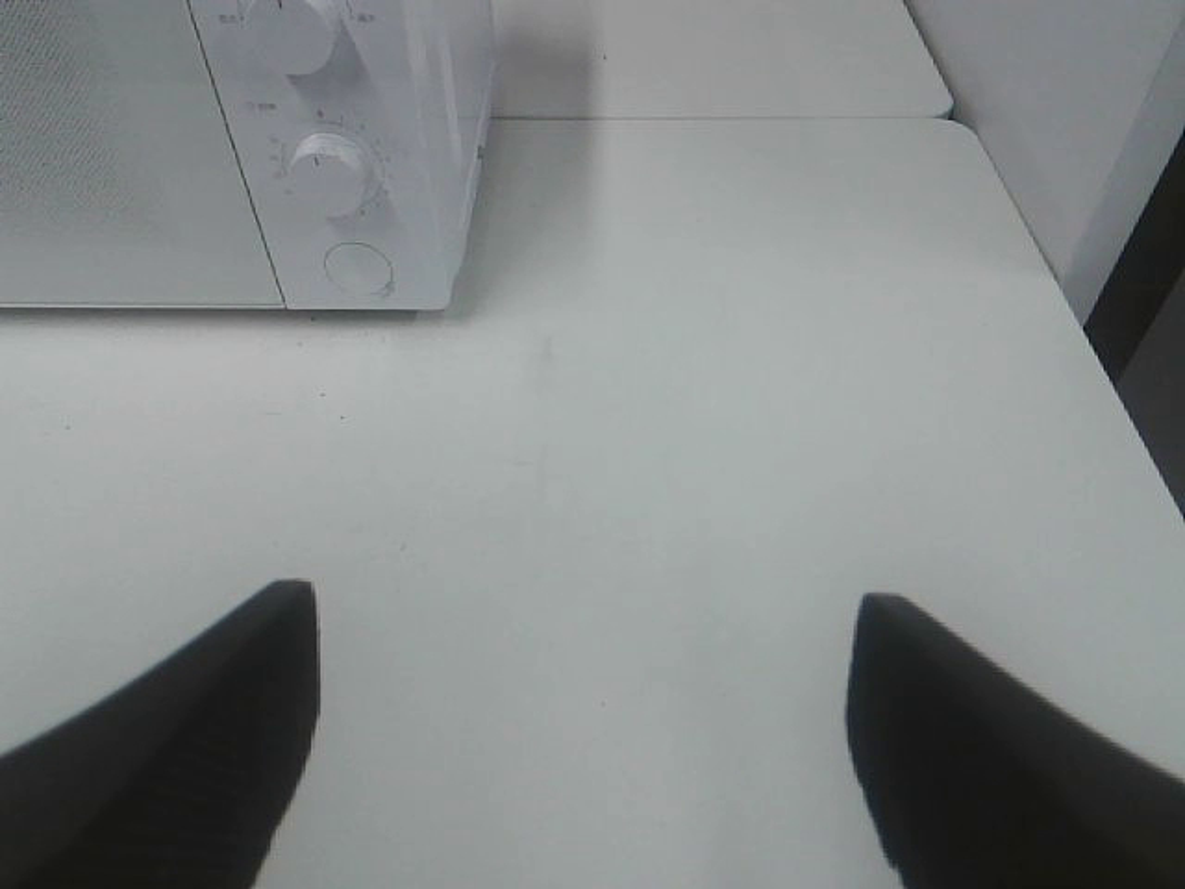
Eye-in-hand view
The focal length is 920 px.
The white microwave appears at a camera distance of four hundred fifty-six millimetres.
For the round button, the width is thirty-five millimetres.
